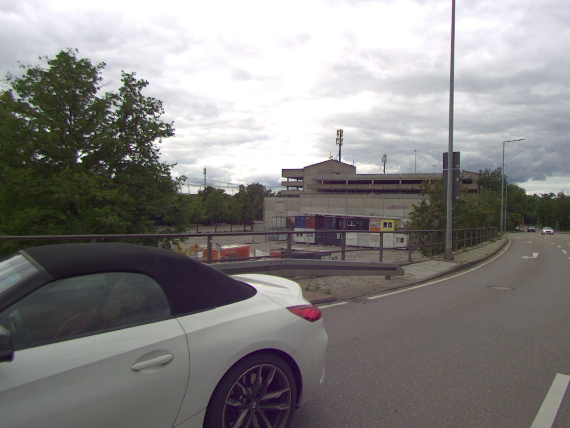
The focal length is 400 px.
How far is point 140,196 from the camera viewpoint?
17362 millimetres

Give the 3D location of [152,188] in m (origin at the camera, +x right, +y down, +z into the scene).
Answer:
(-5.68, -1.05, 17.25)

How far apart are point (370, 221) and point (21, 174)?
7034 centimetres

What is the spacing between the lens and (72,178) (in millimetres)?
14540

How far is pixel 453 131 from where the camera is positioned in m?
14.3

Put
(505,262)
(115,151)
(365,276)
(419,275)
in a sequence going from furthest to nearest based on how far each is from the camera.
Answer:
(115,151), (505,262), (419,275), (365,276)

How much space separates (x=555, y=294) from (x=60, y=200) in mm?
16587

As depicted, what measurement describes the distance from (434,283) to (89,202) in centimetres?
1484

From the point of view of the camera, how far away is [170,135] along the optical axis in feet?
60.7

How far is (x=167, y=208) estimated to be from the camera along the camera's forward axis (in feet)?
60.9

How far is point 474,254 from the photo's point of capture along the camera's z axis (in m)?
17.2

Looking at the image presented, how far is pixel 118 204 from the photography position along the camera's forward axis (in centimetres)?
1651

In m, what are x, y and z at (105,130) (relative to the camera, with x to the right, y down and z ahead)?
(-8.07, -3.64, 18.15)

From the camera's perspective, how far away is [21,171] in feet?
45.6

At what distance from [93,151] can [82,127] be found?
107 centimetres

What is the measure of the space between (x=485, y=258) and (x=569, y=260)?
3322 millimetres

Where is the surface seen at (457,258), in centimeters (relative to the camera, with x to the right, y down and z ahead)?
(627, 156, 1434)

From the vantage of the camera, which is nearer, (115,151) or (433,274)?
(433,274)

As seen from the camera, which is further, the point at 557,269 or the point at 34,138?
the point at 34,138

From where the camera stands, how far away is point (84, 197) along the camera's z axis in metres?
17.4

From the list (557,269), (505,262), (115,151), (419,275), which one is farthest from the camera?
(115,151)

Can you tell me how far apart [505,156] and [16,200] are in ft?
160

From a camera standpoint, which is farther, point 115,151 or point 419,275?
point 115,151
